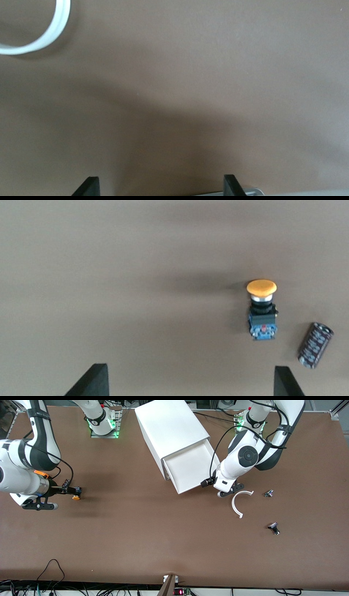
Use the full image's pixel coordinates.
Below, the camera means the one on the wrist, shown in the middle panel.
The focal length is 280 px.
To be level with the button near (262,308), the gripper must still advance 210mm.
The remaining forward travel before the fingers are even with the dark cylinder near (315,345) is 227mm.
Relative to my fingers, the button near (262,308) is on my right.
